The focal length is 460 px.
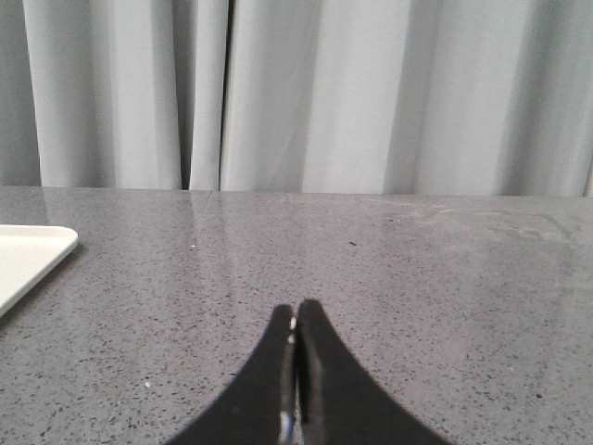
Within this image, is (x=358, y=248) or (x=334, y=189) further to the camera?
(x=334, y=189)

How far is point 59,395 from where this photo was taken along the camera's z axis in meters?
0.25

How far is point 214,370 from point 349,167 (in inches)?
17.75

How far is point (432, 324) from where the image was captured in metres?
0.34

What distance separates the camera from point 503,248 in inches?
19.09

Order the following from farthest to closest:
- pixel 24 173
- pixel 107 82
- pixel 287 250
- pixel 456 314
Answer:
pixel 24 173 → pixel 107 82 → pixel 287 250 → pixel 456 314

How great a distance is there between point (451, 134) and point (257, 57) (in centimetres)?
30.8

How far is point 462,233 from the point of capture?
1.714ft

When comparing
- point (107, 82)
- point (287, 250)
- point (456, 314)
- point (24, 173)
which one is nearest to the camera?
point (456, 314)

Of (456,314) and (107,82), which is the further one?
(107,82)

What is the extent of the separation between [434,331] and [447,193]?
425 mm

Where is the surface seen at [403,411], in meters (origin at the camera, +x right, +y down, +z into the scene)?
(0.016, 0.029, 0.068)

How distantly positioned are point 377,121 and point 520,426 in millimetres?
466

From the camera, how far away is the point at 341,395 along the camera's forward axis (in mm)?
72

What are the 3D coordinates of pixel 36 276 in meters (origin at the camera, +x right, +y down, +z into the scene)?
(-0.199, 0.050, 0.356)

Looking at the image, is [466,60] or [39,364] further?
[466,60]

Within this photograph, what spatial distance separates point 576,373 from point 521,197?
442mm

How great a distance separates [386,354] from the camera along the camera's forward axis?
29.9 cm

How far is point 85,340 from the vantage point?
300 mm

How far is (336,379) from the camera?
7.7 centimetres

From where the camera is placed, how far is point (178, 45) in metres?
0.61

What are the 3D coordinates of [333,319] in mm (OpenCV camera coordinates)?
(29, 79, 337)

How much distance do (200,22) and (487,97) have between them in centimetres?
40.8
